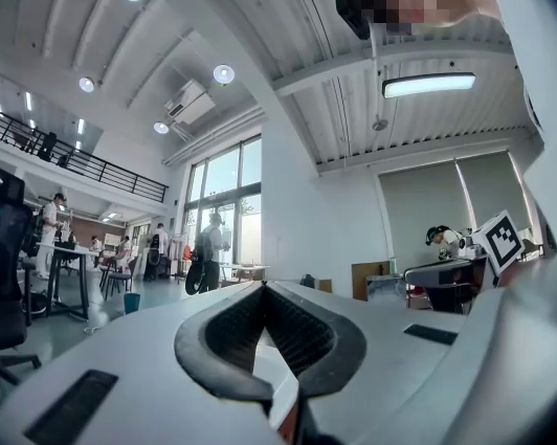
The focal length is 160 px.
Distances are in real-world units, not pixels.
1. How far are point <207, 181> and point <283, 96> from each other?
approximately 4.63 m
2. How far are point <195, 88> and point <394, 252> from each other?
approximately 6.29 m
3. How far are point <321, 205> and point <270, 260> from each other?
approximately 1.52 m
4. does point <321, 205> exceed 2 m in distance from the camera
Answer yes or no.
yes
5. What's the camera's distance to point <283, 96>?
approximately 1.48 m
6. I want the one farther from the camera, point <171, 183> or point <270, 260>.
point <171, 183>
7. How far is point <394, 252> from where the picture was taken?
approximately 2.52 m
